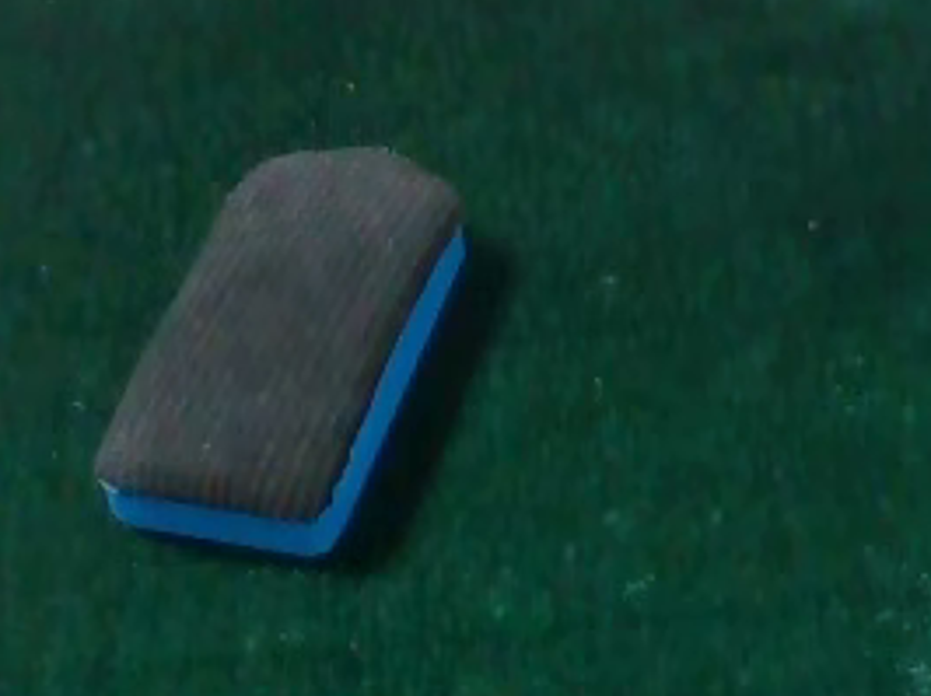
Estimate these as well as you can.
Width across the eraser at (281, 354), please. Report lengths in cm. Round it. 6 cm.
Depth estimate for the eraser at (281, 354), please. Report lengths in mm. 484 mm.
